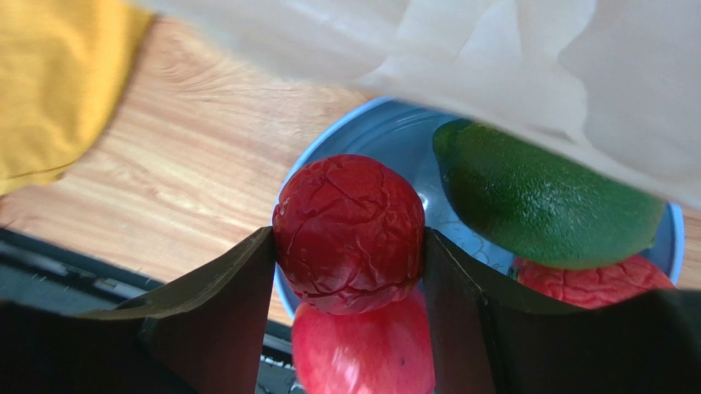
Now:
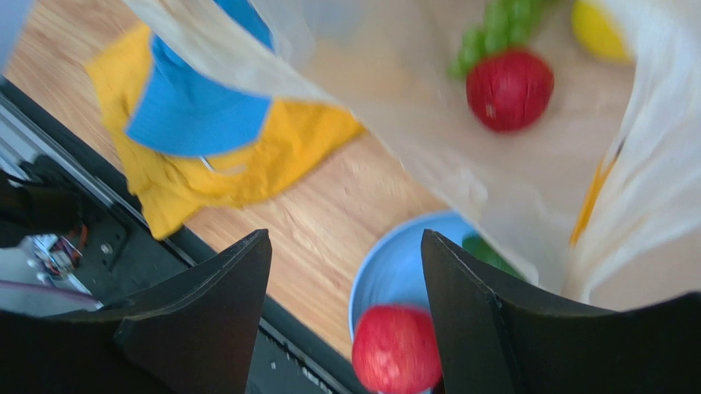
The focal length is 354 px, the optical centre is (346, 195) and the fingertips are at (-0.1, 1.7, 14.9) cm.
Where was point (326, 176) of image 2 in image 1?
[159, 83]
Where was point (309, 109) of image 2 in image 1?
out of view
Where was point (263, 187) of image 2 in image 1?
[57, 138]
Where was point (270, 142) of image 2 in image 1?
[17, 50]
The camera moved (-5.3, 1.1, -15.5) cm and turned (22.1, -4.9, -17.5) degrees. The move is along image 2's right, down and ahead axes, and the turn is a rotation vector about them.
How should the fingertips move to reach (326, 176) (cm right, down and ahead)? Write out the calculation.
In image 1: (159, 83)
Lens distortion: small
Without the rotation = (159, 83) rotated by (-22.1, 4.9, 17.5) degrees = (225, 181)
Parallax in x = 225 − 326 = -101 px
Pixels from centre = 225 − 346 = -121 px
Depth = (focal length × move right − pixels from centre × move ahead) ÷ parallax = (354 × (-5.3) − (-121) × (-15.5)) ÷ (-101) = (-1876.2 − 1875.5) ÷ (-101) = -3751.7 ÷ (-101) = 37.1 cm
Right of the camera = (x − centre x) × depth ÷ focal length = (326 − 346) × 37.1 ÷ 354 = -2.1 cm
Down from the camera = (y − centre y) × depth ÷ focal length = (176 − 195) × 37.1 ÷ 354 = -2.0 cm
From the fingertips = (right, down, depth) − fingertips = (-2.1, -2.0, 37.1) − (-0.1, 1.7, 14.9) = (-2.0, -3.7, 22.2) cm
Between the fingers? no
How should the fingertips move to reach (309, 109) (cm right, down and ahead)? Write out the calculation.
In image 1: out of view, so can't triangulate
Depth by eye ≈ 35.6 cm
Right of the camera = (x − centre x) × depth ÷ focal length = (309 − 346) × 35.6 ÷ 354 = -3.7 cm
Down from the camera = (y − centre y) × depth ÷ focal length = (109 − 195) × 35.6 ÷ 354 = -8.6 cm
From the fingertips = (right, down, depth) − fingertips = (-3.7, -8.6, 35.6) − (-0.1, 1.7, 14.9) = (-3.6, -10.3, 20.7) cm
Between the fingers? no
